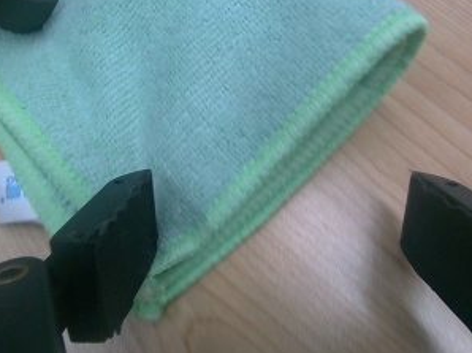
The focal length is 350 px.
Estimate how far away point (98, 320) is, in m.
0.064
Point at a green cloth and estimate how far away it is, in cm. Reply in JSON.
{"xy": [206, 83], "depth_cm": 10.7}
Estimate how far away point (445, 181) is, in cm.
8.1
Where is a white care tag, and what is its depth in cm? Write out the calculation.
Position in the image: (13, 209)
Edges: (3, 160), (17, 222)
Span in pixels = sqrt((17 - 3)^2 + (222 - 160)^2) = 64 px
Actual span: about 2.0 cm
Distance from the camera = focal length * actual span / span in pixels = 350 * 2.0 / 64 = 10.9 cm
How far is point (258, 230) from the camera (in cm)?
10.9
